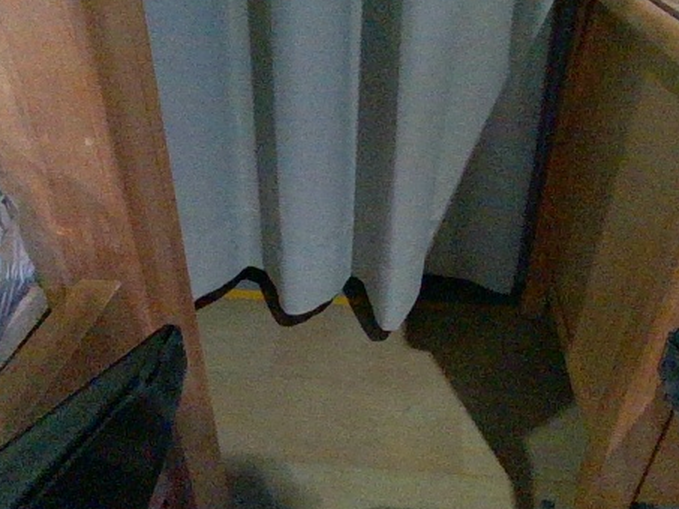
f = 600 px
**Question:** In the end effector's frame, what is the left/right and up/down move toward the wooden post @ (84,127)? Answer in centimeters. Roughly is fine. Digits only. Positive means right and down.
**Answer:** (-14, 3)

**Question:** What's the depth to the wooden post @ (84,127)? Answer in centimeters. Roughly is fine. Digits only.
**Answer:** 28

